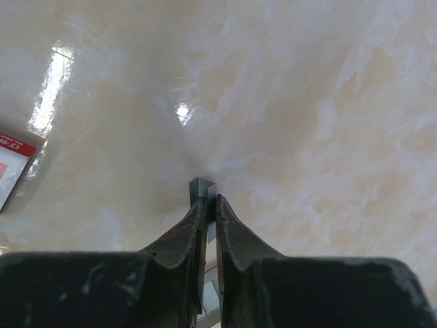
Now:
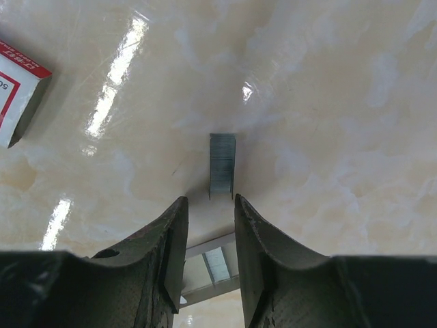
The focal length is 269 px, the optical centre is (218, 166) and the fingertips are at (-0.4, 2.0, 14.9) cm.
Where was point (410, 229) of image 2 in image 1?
[362, 231]
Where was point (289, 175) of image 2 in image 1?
[263, 204]
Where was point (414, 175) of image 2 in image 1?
[358, 187]
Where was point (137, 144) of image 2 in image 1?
[124, 201]
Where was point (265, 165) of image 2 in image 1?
[242, 200]
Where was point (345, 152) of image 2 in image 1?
[305, 178]
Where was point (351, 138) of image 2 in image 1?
[309, 166]
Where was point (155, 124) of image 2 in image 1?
[140, 180]
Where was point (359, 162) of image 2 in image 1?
[317, 184]
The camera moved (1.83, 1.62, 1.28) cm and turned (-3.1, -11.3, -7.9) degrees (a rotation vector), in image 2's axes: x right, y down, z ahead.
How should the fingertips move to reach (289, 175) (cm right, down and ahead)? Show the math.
Same point in image 1: (263, 204)
Lens distortion: small
With the camera's turn undone = (263, 204) rotated by (3.1, 11.3, 7.9) degrees = (314, 201)
Parallax in y = 201 − 175 = 26 px
Pixels from centre = 201 − 166 = 35 px
Depth = (focal length × move down − pixels from centre × move ahead) / parallax = (269 × 1.62 − 35 × 1.28) / 26 = (435.78 − 44.8) / 26 = 390.98 / 26 = 15.0 cm
Right of the camera = (x − centre x) × depth / focal length = (289 − 218) × 15.0 / 269 = 4.0 cm
Down from the camera = (y − centre y) × depth / focal length = (175 − 166) × 15.0 / 269 = 0.5 cm
From the fingertips = (right, down, depth) − fingertips = (4.0, 0.5, 15.0) − (-0.4, 2.0, 14.9) = (4.4, -1.5, 0.1) cm
If I closed now, would that point be between the fingertips? maybe
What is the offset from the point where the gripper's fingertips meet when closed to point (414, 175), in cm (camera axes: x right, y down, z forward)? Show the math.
Same point in image 1: (358, 187)
Lens distortion: small
With the camera's turn undone = (358, 187) rotated by (3.1, 11.3, 7.9) degrees = (429, 200)
Parallax in y = 200 − 175 = 25 px
Pixels from centre = 200 − 166 = 34 px
Depth = (focal length × move down − pixels from centre × move ahead) / parallax = (269 × 1.62 − 34 × 1.28) / 25 = (435.78 − 43.52) / 25 = 392.26 / 25 = 15.7 cm
Right of the camera ≈ 11.7 cm
Down from the camera ≈ 0.5 cm
From the fingertips = (right, down, depth) − fingertips = (11.7, 0.5, 15.7) − (-0.4, 2.0, 14.9) = (12.1, -1.5, 0.8) cm
If I closed now, would that point be between the fingertips? no
